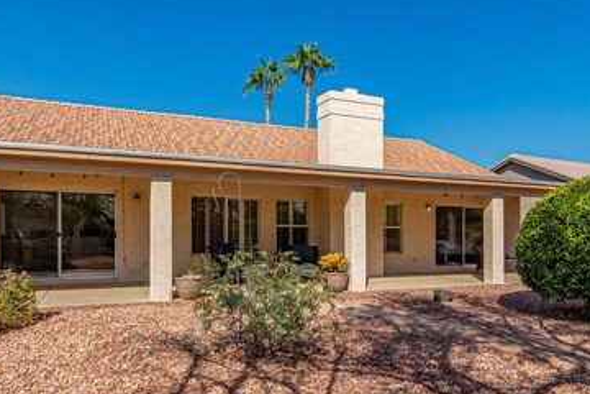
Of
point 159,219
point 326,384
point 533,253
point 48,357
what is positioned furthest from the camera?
point 159,219

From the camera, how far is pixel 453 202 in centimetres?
1502

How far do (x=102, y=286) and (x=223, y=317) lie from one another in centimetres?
673

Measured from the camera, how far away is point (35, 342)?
5942mm

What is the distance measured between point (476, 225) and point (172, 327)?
1181 centimetres

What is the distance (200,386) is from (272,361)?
3.36 ft

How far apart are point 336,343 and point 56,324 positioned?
4071 mm

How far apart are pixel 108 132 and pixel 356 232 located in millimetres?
7501

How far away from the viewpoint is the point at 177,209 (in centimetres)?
1255

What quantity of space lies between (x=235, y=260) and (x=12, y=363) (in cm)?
260

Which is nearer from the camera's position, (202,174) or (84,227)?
(202,174)

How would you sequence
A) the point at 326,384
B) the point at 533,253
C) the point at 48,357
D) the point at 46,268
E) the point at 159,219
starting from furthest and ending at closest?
the point at 46,268 → the point at 159,219 → the point at 533,253 → the point at 48,357 → the point at 326,384

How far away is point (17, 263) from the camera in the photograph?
37.8ft

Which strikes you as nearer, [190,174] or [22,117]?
[190,174]

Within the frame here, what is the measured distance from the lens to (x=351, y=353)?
557cm

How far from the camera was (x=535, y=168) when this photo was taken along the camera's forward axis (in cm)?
2068

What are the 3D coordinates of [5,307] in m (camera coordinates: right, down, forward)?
(-3.83, 1.50, 6.45)

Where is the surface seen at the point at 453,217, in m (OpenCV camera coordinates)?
(5.19, 0.70, 15.20)

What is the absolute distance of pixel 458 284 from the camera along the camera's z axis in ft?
40.1

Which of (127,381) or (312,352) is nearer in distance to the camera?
(127,381)

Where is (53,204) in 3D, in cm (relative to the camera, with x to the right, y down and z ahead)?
(-575, 22, 1174)

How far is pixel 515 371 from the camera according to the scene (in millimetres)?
4819

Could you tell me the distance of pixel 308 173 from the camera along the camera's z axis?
11.0 m
